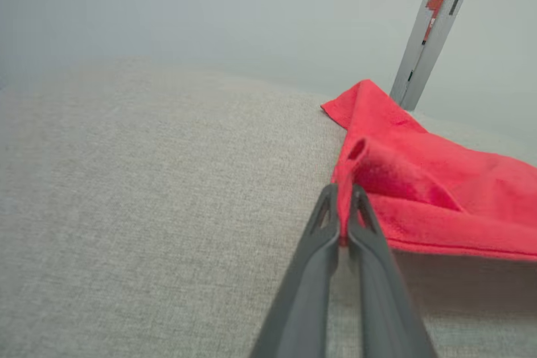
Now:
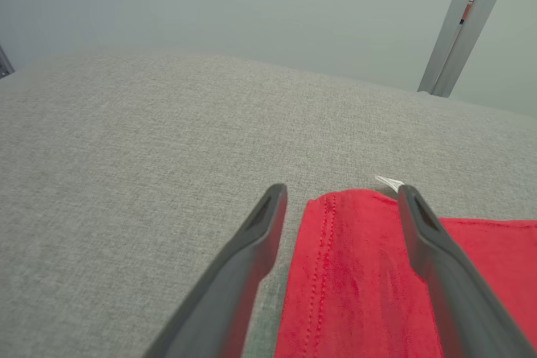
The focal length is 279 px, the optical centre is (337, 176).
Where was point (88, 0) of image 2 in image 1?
[78, 15]
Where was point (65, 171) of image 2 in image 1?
[90, 159]
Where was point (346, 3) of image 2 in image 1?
[321, 27]
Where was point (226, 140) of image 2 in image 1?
[222, 138]
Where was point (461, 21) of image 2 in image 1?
[423, 42]
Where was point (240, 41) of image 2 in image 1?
[224, 57]
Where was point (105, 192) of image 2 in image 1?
[126, 175]
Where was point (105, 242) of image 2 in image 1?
[131, 210]
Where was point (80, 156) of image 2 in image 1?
[101, 148]
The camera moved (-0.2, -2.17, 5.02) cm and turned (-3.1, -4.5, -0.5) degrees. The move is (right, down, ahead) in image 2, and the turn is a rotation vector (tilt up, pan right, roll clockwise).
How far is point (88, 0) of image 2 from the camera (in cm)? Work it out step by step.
Match in image 1: (78, 15)
Lens distortion: too large to triangulate
Depth ≈ 50.4 cm
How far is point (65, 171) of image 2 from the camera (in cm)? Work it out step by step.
Match in image 1: (90, 159)
Lens distortion: too large to triangulate
Depth ≈ 15.8 cm
